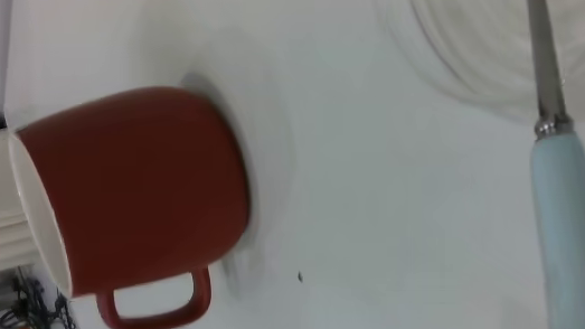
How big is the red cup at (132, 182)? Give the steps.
Real size: about 12.4 cm
Edges: (104, 98), (180, 326)
Size in pixels = sqrt((180 - 104)^2 + (326 - 98)^2) = 240 px
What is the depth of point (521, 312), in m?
0.20
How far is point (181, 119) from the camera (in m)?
0.31
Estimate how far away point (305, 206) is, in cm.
28.4
